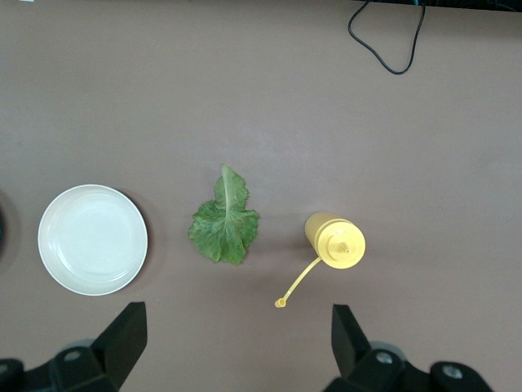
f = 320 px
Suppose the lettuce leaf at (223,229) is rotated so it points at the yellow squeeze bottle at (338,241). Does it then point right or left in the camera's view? right
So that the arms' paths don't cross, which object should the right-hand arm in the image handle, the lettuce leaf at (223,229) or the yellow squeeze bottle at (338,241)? the yellow squeeze bottle
